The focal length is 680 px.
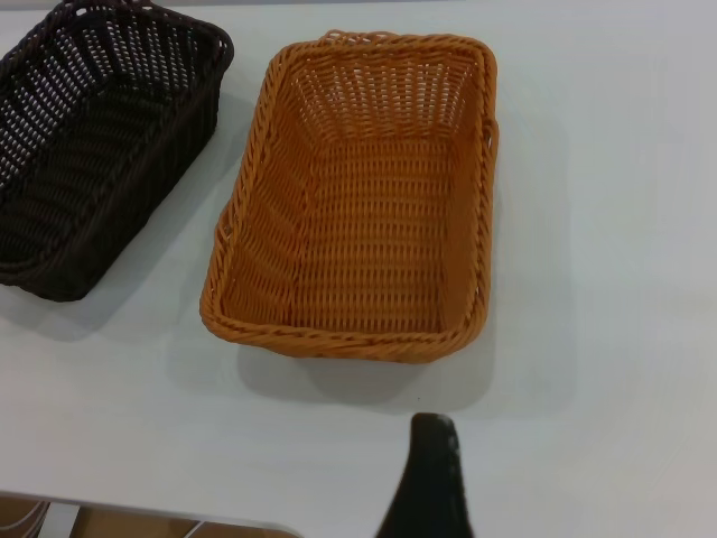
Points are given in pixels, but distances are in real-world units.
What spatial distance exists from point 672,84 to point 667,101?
2.2 centimetres

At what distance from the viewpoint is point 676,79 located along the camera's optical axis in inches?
24.93

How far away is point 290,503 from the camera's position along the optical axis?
47.6 centimetres

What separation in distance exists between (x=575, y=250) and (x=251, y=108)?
0.34 meters

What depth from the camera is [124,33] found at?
0.67m

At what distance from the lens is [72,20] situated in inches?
26.47

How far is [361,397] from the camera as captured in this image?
0.51 meters

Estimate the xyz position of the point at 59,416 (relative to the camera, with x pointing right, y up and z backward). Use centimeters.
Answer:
(-22.5, -10.9, -53.0)

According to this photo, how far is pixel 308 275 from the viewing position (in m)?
0.56

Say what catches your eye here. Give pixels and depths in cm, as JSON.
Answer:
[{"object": "black basket", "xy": [102, 145], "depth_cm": 66.9}]

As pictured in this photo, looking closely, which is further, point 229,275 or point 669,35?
point 669,35

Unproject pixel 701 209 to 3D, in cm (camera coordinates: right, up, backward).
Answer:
(28.3, 5.3, -55.8)

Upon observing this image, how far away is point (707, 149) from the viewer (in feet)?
1.93

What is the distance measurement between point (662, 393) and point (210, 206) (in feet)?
1.31

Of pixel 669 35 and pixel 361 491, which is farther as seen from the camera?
pixel 669 35

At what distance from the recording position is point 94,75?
70.7cm

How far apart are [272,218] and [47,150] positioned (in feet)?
0.89
